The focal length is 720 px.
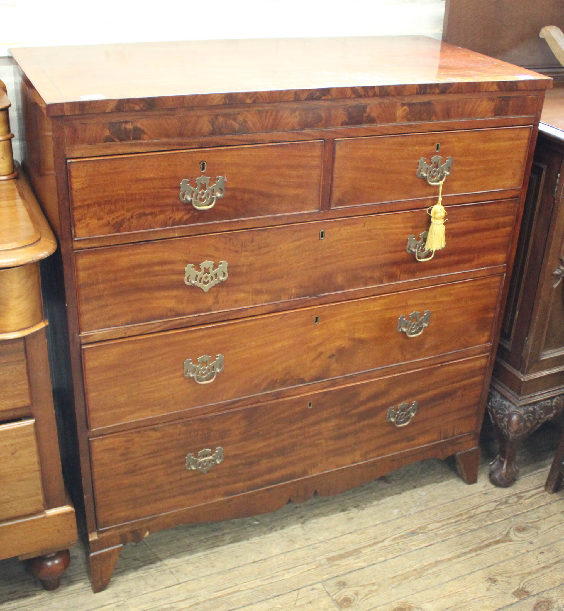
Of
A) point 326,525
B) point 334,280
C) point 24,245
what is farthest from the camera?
point 326,525

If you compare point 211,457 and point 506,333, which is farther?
point 506,333

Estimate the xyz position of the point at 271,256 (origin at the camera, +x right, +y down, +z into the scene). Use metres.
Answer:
(-0.02, -0.11, 1.59)

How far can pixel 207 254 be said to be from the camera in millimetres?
1523

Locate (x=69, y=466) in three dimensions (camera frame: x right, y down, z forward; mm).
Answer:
(-563, 425, 1902)

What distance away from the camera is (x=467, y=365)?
6.53 ft

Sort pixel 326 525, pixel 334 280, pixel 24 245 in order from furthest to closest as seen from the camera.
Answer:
pixel 326 525 > pixel 334 280 > pixel 24 245

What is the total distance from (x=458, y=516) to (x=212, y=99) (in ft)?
4.52

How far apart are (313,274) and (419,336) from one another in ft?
1.28

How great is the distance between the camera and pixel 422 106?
1574 millimetres

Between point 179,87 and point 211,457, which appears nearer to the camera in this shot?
point 179,87

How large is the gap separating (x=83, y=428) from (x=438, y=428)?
1.00 metres

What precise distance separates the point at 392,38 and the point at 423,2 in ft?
0.62

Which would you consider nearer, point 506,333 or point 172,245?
point 172,245

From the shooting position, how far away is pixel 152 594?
1776 mm

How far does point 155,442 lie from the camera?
1.66 m

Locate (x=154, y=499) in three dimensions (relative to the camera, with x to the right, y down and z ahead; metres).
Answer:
(-0.31, 0.47, 1.73)

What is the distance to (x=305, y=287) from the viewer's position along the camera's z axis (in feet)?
5.44

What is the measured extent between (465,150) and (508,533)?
1.08 metres

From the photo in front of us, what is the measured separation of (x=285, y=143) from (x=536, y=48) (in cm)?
118

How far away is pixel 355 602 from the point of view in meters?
1.78

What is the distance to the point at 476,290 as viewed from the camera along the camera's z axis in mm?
1885

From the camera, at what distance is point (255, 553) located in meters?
1.92
